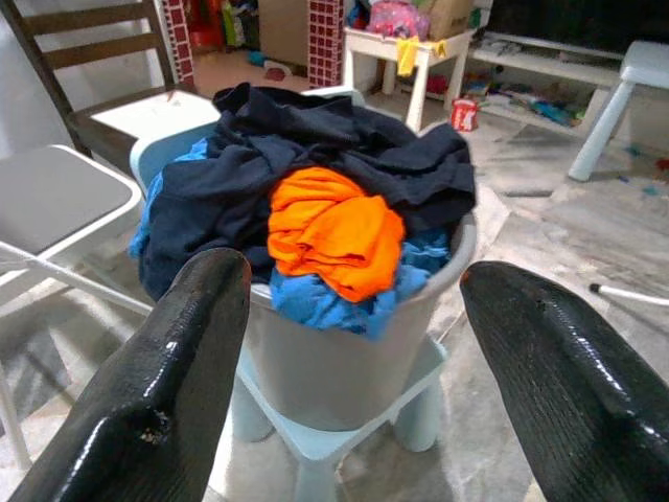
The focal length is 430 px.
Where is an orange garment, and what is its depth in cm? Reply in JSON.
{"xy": [340, 234], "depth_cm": 39.3}
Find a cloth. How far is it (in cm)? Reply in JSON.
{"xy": [305, 300], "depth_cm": 36.7}
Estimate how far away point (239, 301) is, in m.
0.091
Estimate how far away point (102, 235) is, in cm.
79.5
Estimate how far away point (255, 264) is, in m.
0.405
